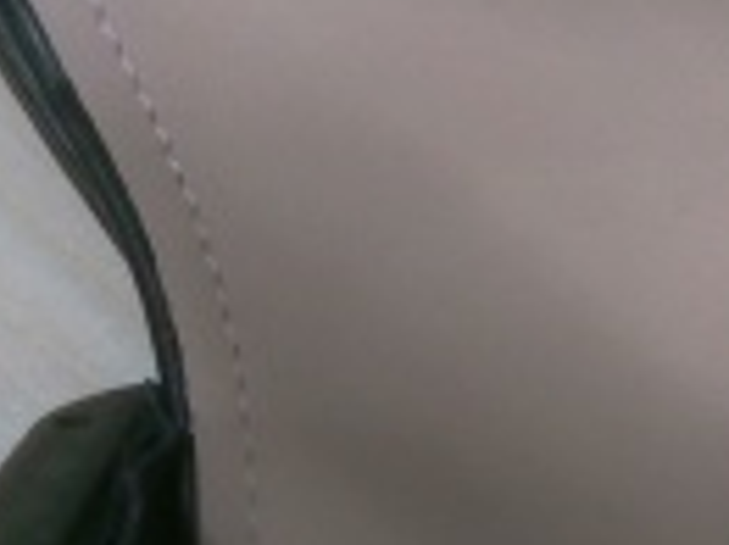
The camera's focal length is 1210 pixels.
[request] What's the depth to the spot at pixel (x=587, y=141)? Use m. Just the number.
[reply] 0.08
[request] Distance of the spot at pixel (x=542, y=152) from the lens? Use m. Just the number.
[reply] 0.08
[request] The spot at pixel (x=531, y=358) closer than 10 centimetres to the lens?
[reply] Yep.
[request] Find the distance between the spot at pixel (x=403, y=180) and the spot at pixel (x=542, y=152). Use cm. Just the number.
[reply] 1
